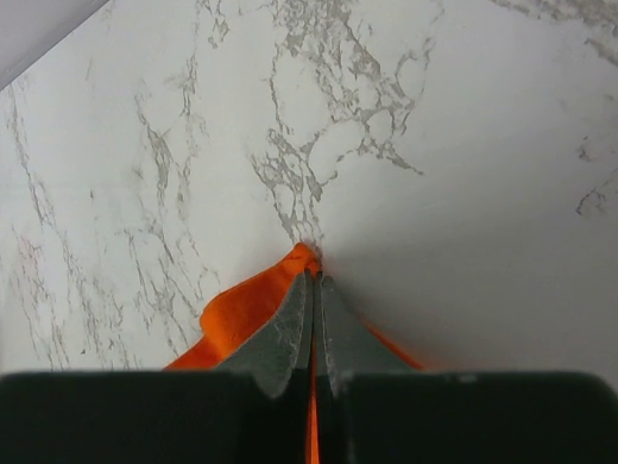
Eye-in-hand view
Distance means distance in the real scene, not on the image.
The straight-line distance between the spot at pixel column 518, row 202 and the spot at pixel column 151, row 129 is 16.5cm.
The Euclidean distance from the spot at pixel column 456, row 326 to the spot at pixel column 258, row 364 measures 6.7cm.
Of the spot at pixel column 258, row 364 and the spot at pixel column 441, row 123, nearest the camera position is the spot at pixel column 258, row 364.
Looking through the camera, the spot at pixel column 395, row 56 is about 13.0cm away.
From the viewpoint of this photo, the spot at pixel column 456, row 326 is 12.6cm away.
